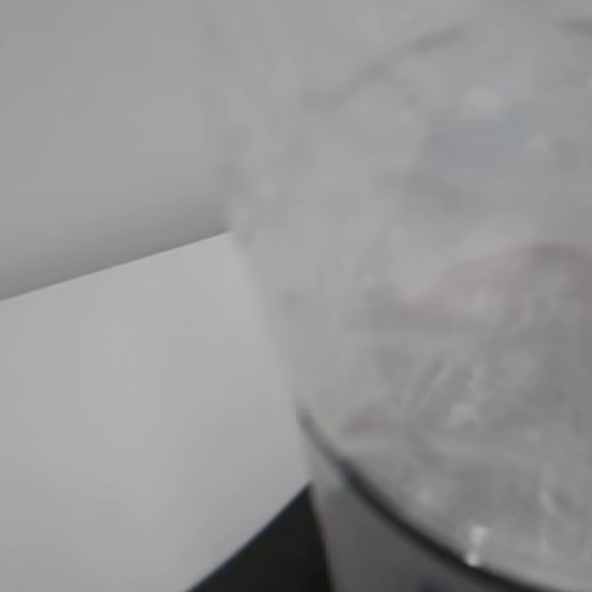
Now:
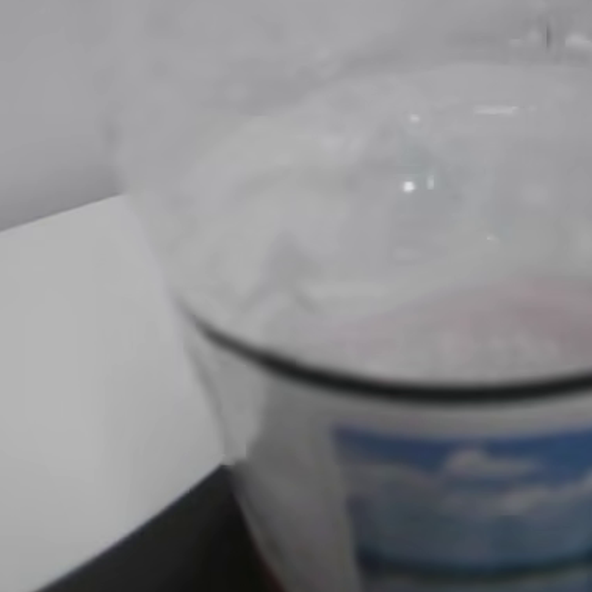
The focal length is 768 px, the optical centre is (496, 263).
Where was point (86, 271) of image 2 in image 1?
[206, 311]
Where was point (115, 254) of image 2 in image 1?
[231, 295]
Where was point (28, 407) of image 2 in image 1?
[157, 444]
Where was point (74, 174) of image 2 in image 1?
[193, 213]
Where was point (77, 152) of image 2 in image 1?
[198, 193]
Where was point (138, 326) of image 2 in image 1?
[254, 369]
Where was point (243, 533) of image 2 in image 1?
on the gripper
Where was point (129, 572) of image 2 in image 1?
on the gripper
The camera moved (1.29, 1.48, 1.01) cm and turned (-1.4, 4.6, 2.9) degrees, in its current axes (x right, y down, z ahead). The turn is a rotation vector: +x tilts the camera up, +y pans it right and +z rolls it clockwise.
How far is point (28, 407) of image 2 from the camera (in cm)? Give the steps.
Match in image 1: (157, 444)
Lens distortion: too large to triangulate
Estimated depth ~ 22.5 cm
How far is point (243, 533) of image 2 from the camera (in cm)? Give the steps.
Match in image 1: it moves with the camera, so can't triangulate
Estimated depth ~ 9.5 cm
